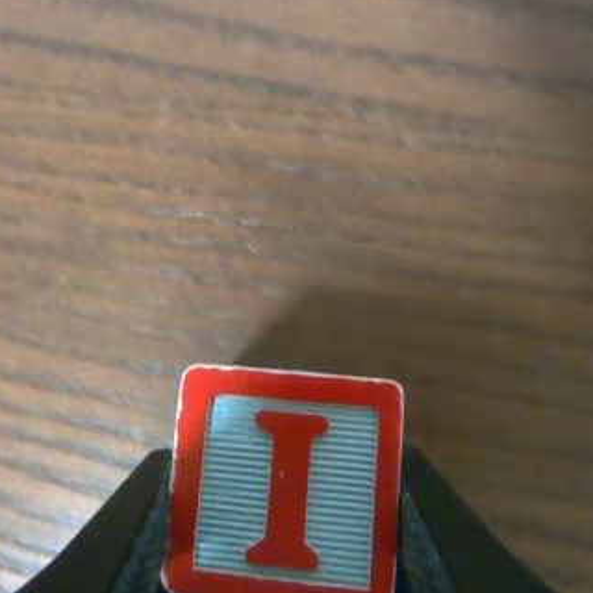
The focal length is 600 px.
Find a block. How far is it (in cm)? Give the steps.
Position in the image: (288, 436)
Opposite edges: (171, 480), (396, 499)
Size in pixels = sqrt((396 - 171)^2 + (499 - 480)^2) = 226 px
Physical size ≈ 2.9 cm
Distance from the camera = focal length * physical size / size in pixels = 600 * 2.9 / 226 = 7.7 cm
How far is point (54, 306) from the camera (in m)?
0.12
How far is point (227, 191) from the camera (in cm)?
12.1
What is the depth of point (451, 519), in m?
0.07
